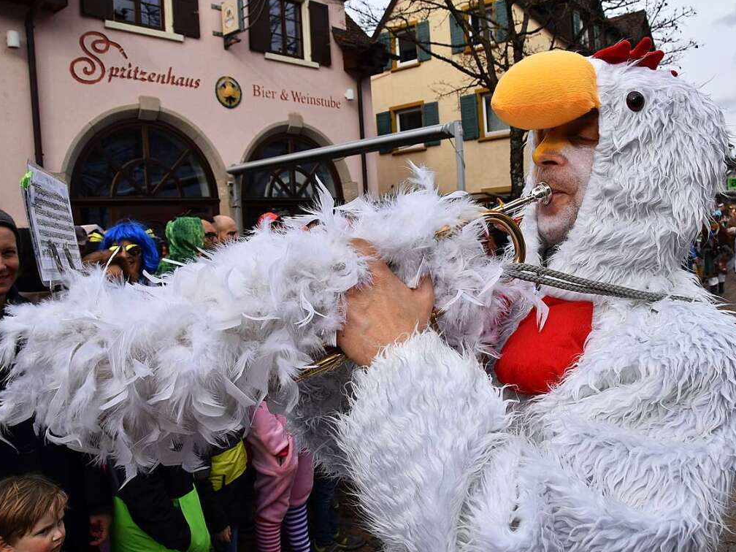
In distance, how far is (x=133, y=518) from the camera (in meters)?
2.04

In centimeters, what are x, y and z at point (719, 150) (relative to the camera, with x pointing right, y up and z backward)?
(72, 26, -115)

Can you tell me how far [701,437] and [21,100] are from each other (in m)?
8.48

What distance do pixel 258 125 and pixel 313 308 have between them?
366 inches

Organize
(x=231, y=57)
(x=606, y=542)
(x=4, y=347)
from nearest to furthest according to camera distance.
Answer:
(x=606, y=542) < (x=4, y=347) < (x=231, y=57)

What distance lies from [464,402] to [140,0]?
933 centimetres

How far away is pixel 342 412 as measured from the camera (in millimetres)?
1315

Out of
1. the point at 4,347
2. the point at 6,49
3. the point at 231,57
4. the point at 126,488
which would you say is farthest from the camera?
the point at 231,57

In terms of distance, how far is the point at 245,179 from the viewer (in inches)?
374

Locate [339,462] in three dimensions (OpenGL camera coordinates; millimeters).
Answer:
(-69, -446, -1347)

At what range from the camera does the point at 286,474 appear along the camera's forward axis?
275cm

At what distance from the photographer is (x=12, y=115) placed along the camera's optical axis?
23.5 feet

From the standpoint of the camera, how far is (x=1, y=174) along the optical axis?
7.02m

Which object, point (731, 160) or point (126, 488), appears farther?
point (126, 488)

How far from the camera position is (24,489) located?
66.5 inches

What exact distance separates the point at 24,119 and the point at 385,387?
805 centimetres

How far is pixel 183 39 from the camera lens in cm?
876

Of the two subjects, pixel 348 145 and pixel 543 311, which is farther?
pixel 348 145

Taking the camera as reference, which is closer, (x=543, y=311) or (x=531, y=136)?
(x=543, y=311)

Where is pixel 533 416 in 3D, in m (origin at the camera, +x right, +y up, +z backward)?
(0.31, -0.27, -1.07)

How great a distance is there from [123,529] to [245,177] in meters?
7.87

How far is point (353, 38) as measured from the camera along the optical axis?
10.7 m

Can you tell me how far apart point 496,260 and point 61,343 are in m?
0.82
